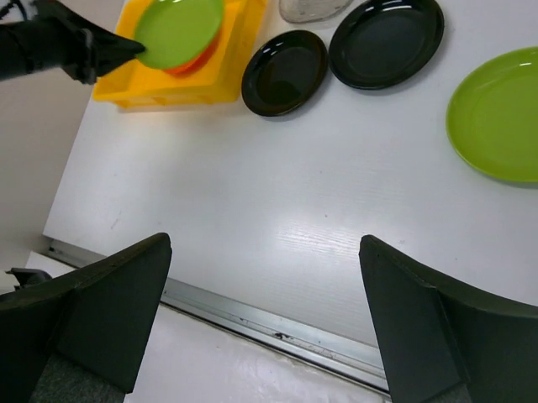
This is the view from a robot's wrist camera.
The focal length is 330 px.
In this image, the black plate located at (385, 41) sits on the gripper's right.
The lime green plate located at (492, 115) lies to the gripper's right.
The forward offset of the lime green plate located at (492, 115) from the gripper's fingertips along the gripper's pointing direction is 223 millimetres.
